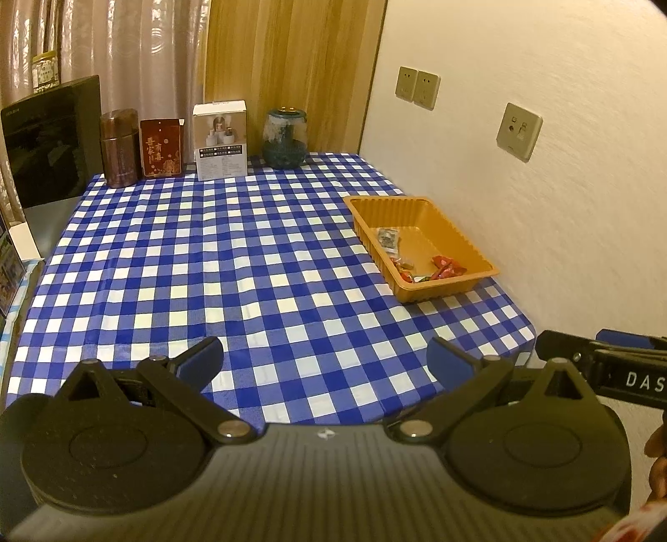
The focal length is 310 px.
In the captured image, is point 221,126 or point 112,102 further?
point 112,102

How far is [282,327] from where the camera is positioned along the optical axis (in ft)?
1.419

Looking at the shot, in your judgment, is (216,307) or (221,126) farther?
(221,126)

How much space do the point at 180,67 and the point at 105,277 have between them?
1.373 metres

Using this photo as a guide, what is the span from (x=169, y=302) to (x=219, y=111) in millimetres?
487

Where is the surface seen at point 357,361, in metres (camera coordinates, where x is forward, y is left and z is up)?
(0.400, -0.044, -0.132)

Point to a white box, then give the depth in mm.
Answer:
[220, 140], 706 mm

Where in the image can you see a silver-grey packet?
[389, 238]

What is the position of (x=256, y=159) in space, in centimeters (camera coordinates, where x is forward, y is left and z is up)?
(88.8, 20.5, 31.3)

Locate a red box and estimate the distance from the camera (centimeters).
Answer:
(161, 148), 69.1 centimeters

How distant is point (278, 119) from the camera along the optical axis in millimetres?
758

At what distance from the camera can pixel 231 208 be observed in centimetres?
66.9

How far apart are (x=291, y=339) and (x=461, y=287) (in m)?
0.305

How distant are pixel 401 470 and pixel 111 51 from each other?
1.864 m

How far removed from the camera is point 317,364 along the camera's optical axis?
390 millimetres

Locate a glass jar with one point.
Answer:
[284,140]

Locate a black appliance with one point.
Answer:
(50, 138)

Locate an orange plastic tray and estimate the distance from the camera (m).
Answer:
(467, 244), 0.561 m

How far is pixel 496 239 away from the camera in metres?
0.560

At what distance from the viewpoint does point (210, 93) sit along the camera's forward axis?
731 millimetres

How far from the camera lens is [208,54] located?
0.656m

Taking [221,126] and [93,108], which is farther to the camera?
[93,108]

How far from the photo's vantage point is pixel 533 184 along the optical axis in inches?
17.96
